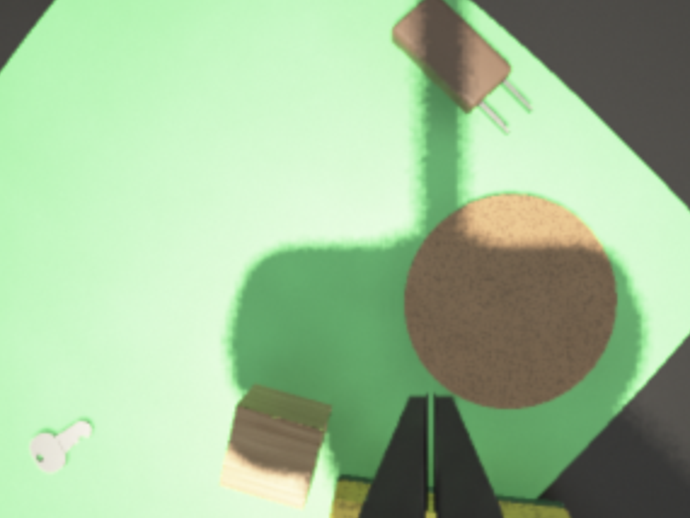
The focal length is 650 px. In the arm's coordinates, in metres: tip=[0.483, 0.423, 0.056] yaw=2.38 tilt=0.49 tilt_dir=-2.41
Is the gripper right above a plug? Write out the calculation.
Plug: at (453, 56)
Going straight down, the gripper lands at: (421, 348)
Offset right in the image ≈ 0.011 m
Offset up in the image ≈ 0.110 m
Image right, in the arm's axes = (cos(yaw), sin(yaw)) = (cos(2.38), sin(2.38)) = (-0.724, 0.690)
Image up, in the arm's axes = (-sin(yaw), cos(yaw)) = (-0.690, -0.724)
Move = offset right · image right + offset up · image up = 0.011 · (-0.724, 0.690) + 0.110 · (-0.690, -0.724) = (-0.084, -0.072) m
Target = tip + move = (0.483, 0.423) + (-0.084, -0.072) = (0.399, 0.351) m
Distance to move = √((-0.084)² + (-0.072)²) = 0.111 m
Lined up (within 0.02 m)? 0.111 ≥ 0.02, so no
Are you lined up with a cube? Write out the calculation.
Cube: at (274, 446)
Going straight down, the gripper lands at: (421, 348)
Offset right in the image ≈ -0.054 m
Offset up in the image ≈ -0.031 m
Image right, in the arm's axes = (cos(yaw), sin(yaw)) = (cos(2.38), sin(2.38)) = (-0.724, 0.690)
Image up, in the arm's axes = (-sin(yaw), cos(yaw)) = (-0.690, -0.724)
Move = offset right · image right + offset up · image up = -0.054 · (-0.724, 0.690) + (-0.031) · (-0.690, -0.724) = (0.060, -0.015) m
Target = tip + move = (0.483, 0.423) + (0.060, -0.015) = (0.543, 0.408) m
Distance to move = √(0.060² + (-0.015)²) = 0.062 m
Lined up (within 0.02 m)? 0.062 ≥ 0.02, so no
